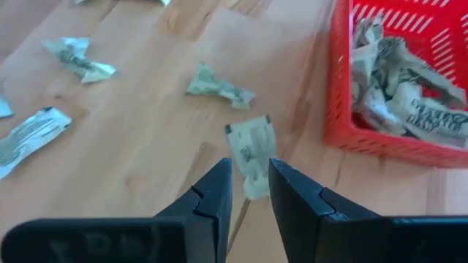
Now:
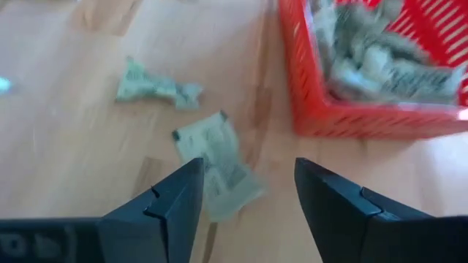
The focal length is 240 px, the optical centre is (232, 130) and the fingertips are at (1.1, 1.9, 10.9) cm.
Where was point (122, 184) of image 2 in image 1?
[183, 160]
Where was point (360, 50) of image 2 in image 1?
[394, 82]
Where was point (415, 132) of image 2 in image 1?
[430, 161]
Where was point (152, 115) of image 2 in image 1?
[212, 109]
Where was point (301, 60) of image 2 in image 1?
[340, 84]
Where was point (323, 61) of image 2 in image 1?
[359, 87]
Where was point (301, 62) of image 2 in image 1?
[339, 86]
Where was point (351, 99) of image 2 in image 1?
[376, 125]
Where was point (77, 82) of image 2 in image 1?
[159, 76]
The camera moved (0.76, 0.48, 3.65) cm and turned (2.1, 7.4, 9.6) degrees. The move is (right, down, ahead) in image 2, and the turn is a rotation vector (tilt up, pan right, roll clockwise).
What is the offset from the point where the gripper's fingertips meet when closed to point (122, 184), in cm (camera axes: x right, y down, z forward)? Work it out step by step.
Same point in image 1: (183, 160)
Lens distortion: small
Without the rotation = (183, 160) rotated by (-2.1, -7.4, -9.6) degrees = (156, 181)
Parallax in x = 156 − 122 = 34 px
Pixels from centre = 156 − 232 = -76 px
Depth = (focal length × move right − pixels from centre × move ahead) ÷ parallax = (240 × 0.76 − (-76) × 3.65) ÷ 34 = (182.4 − (-277.4)) ÷ 34 = 459.8 ÷ 34 = 13.5 cm
Right of the camera = (x − centre x) × depth ÷ focal length = (122 − 232) × 13.5 ÷ 240 = -6.2 cm
Down from the camera = (y − centre y) × depth ÷ focal length = (184 − 130) × 13.5 ÷ 240 = 3.0 cm
Offset = (right, down, depth) − fingertips = (-6.2, 3.0, 13.5) − (1.1, 1.9, 10.9) = (-7.3, 1.1, 2.6) cm
Between the fingers? no
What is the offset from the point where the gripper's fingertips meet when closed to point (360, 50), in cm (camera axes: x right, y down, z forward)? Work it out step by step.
Same point in image 1: (394, 82)
Lens distortion: small
Without the rotation = (394, 82) rotated by (-2.1, -7.4, -9.6) degrees = (343, 72)
Parallax in y = 72 − 50 = 22 px
Pixels from centre = 72 − 130 = -58 px
Depth = (focal length × move down − pixels from centre × move ahead) ÷ parallax = (240 × 0.48 − (-58) × 3.65) ÷ 22 = (115.2 − (-211.7)) ÷ 22 = 326.9 ÷ 22 = 14.9 cm
Right of the camera = (x − centre x) × depth ÷ focal length = (360 − 232) × 14.9 ÷ 240 = 7.9 cm
Down from the camera = (y − centre y) × depth ÷ focal length = (50 − 130) × 14.9 ÷ 240 = -5.0 cm
Offset = (right, down, depth) − fingertips = (7.9, -5.0, 14.9) − (1.1, 1.9, 10.9) = (6.8, -6.9, 4.0) cm
Between the fingers? no
